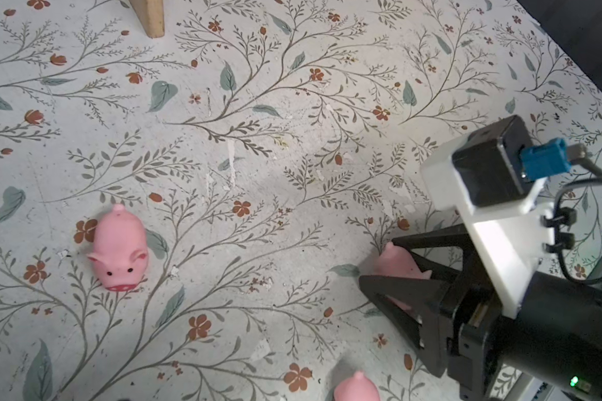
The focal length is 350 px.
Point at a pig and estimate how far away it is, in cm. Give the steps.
Position in the image: (119, 256)
Edges: (94, 240), (148, 257)
Size in pixels = sqrt((148 - 94)^2 + (257 - 240)^2) = 57 px
Real size ≈ 3.3 cm
Depth = focal length * real size / size in pixels = 350 * 3.3 / 57 = 20.3 cm
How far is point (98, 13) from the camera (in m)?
0.301
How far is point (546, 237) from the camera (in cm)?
18.5
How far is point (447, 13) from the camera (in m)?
0.465
